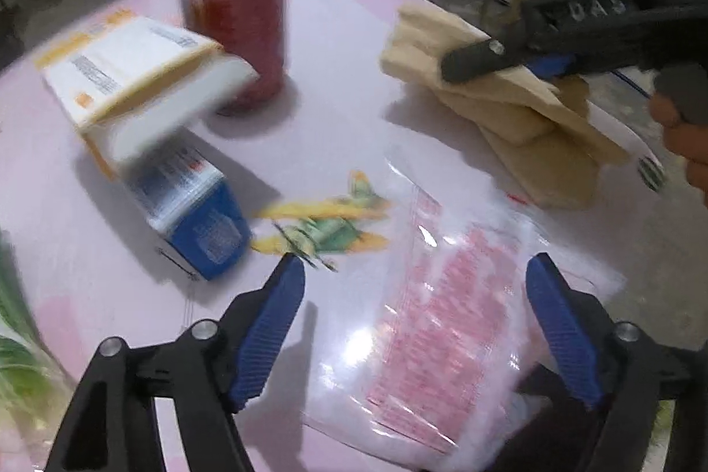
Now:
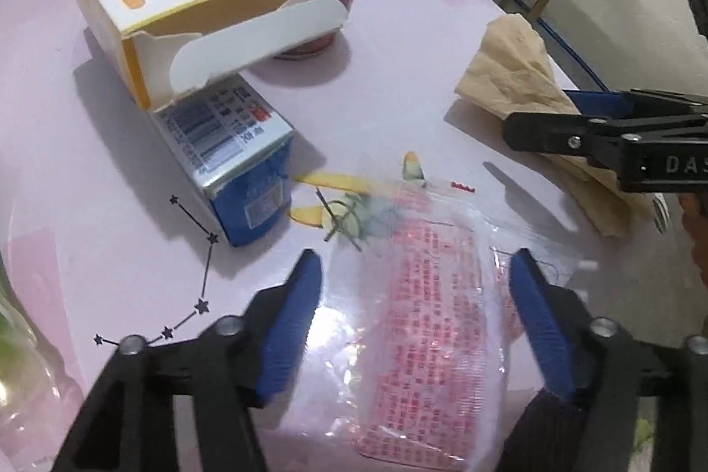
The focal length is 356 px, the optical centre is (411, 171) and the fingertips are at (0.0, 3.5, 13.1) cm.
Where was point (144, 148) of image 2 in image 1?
[129, 213]
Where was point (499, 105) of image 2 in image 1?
[430, 68]
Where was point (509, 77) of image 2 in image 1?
[429, 37]
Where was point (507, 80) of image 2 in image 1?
[428, 41]
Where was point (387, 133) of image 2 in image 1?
[338, 160]
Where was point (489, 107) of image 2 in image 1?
[424, 75]
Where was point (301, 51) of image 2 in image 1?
[249, 104]
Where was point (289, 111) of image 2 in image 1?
[247, 159]
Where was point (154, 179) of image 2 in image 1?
[141, 237]
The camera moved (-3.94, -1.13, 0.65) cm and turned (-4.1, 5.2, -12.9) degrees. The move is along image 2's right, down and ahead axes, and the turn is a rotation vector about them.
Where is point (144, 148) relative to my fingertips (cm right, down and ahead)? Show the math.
Same point in image 1: (129, 213)
Lens distortion: too large to triangulate
Estimated depth ≈ 12.0 cm
Right of the camera ≈ -11.3 cm
Down from the camera ≈ -1.0 cm
From the fingertips = (right, down, depth) - fingertips = (-11.3, -1.0, 12.0) - (0.0, 3.5, 13.1) = (-11.3, -4.5, -1.1) cm
Is that point where the fingertips would close? no
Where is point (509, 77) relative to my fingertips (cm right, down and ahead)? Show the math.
Same point in image 1: (429, 37)
Lens distortion: small
With the camera's turn undone = (429, 37) rotated by (4.1, -5.2, 12.9) degrees = (430, 12)
Parallax in x = 430 - 509 = -79 px
Pixels from centre = 430 - 411 = 19 px
Depth = (focal length × move right - pixels from centre × move ahead) / parallax = (356 × (-3.94) - 19 × 0.65) / (-79) = (-1402.64 - 12.35) / (-79) = -1414.99 / (-79) = 17.9 cm
Right of the camera ≈ 5.2 cm
Down from the camera ≈ -4.9 cm
From the fingertips = (right, down, depth) - fingertips = (5.2, -4.9, 17.9) - (0.0, 3.5, 13.1) = (5.2, -8.4, 4.8) cm
Is that point where the fingertips would close? no
